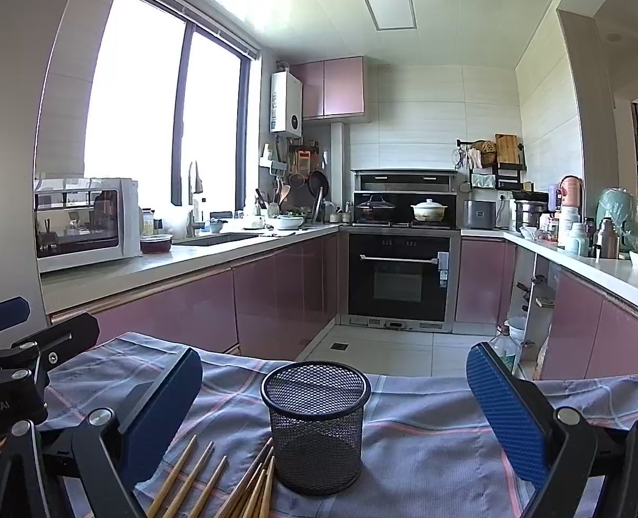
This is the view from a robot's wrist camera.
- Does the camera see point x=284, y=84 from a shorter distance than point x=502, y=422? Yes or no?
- No.
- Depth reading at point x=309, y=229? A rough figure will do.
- Approximately 2.1 meters.
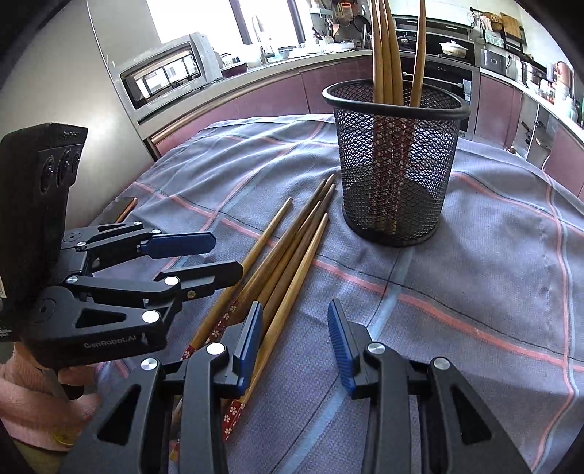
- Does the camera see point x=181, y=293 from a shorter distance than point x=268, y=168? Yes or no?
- Yes.
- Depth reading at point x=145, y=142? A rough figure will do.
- Approximately 0.5 meters.
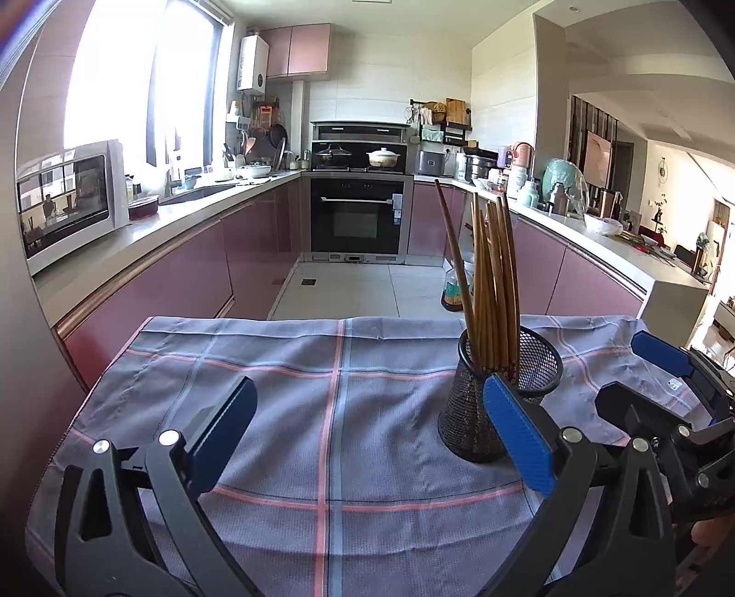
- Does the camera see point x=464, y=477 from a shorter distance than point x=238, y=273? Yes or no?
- Yes.
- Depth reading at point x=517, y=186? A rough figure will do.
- Approximately 1.5 meters.
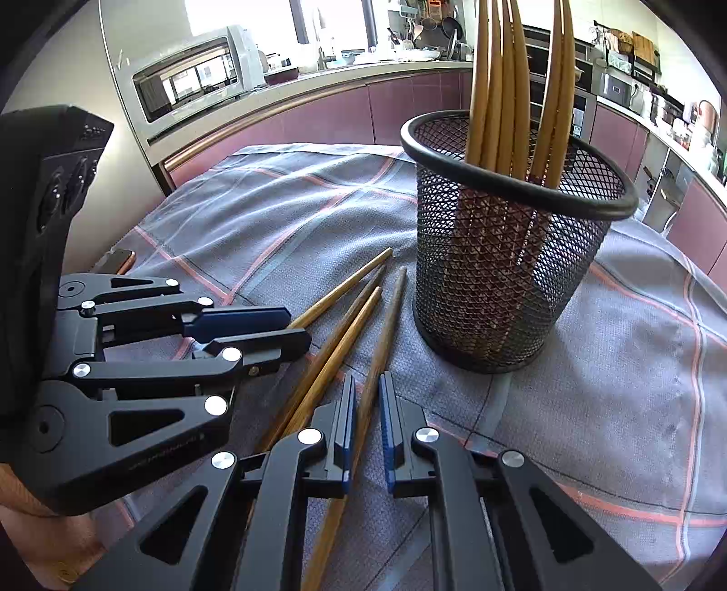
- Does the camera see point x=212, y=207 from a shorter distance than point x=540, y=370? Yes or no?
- No.
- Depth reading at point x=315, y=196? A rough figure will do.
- Approximately 0.2 meters.
